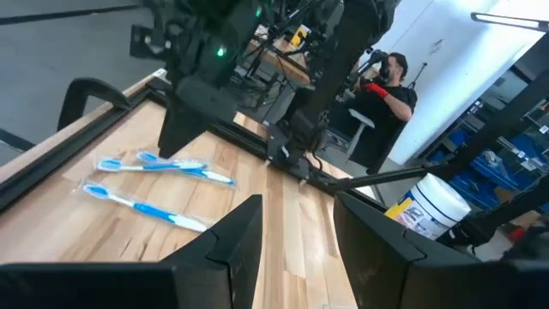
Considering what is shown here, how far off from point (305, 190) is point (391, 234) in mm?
630

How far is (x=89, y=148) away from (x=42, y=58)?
2.043 metres

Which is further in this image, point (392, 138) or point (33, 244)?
point (392, 138)

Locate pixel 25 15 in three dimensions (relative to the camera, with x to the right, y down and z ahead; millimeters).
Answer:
(-1927, -1084, 2118)

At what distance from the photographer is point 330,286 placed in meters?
0.487

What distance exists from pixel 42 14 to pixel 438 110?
200.81 inches

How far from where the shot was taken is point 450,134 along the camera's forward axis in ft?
15.700

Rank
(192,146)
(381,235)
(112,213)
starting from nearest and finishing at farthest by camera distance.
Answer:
(381,235) → (112,213) → (192,146)

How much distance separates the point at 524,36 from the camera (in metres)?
3.817

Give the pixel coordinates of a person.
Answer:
[391,81]

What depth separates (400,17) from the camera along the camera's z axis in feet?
14.196

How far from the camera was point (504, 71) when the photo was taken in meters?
4.192

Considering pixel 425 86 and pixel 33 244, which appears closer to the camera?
pixel 33 244

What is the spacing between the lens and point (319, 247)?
55.5cm

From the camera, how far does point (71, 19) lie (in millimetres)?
2469

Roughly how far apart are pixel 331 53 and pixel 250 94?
240.9 centimetres

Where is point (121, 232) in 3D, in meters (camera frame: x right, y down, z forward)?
(-0.198, 0.096, 0.352)

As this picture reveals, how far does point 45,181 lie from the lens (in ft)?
1.138
